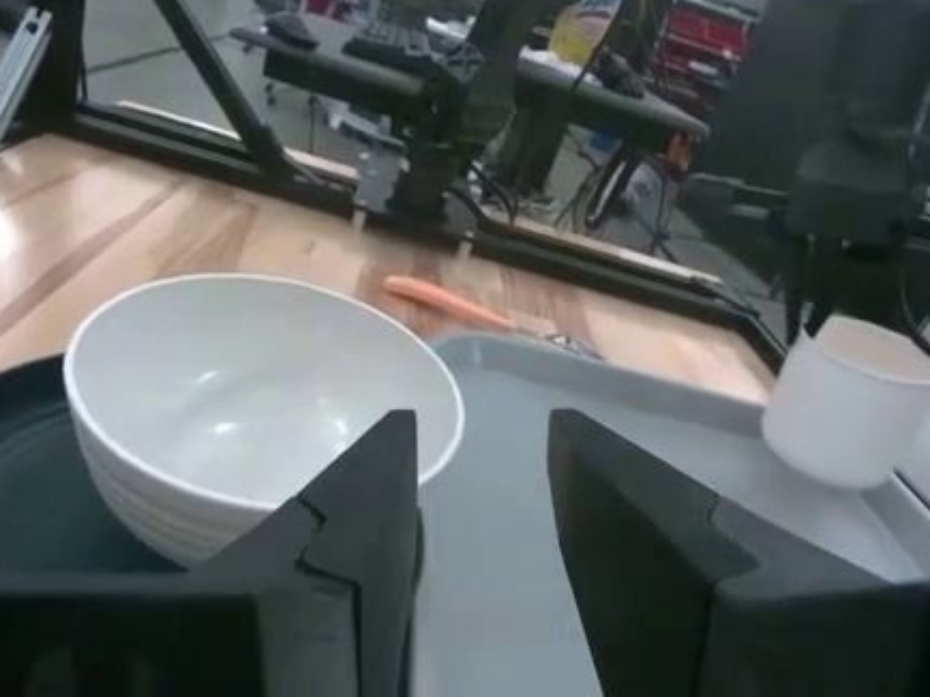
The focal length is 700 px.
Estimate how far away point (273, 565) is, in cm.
6.0
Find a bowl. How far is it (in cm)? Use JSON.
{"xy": [266, 417], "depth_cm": 32.4}
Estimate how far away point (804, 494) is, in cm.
46.9
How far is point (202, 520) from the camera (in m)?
0.210
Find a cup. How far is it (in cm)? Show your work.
Location: (853, 402)
Endpoints: (798, 470), (904, 335)
Apparent size = √((904 - 798)² + (470 - 335)²) = 172 px
Actual size ≈ 10.6 cm
Depth = focal length · actual size / apparent size = 700 · 10.6 / 172 = 43.1 cm
